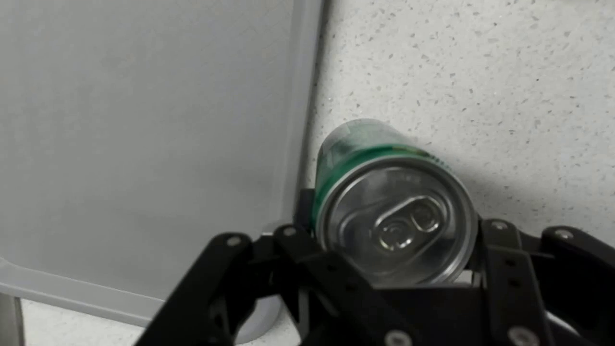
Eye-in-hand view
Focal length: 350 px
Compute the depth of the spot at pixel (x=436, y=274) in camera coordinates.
About 13.6 centimeters.
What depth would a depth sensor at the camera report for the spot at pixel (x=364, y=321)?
About 7.4 centimeters.
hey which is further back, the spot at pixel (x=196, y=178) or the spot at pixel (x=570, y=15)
The spot at pixel (x=196, y=178).
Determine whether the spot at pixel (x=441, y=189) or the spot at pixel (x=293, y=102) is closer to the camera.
The spot at pixel (x=441, y=189).
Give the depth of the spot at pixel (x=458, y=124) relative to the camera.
About 23.1 centimeters.
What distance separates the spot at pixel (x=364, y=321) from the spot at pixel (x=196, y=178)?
About 22.2 centimeters.
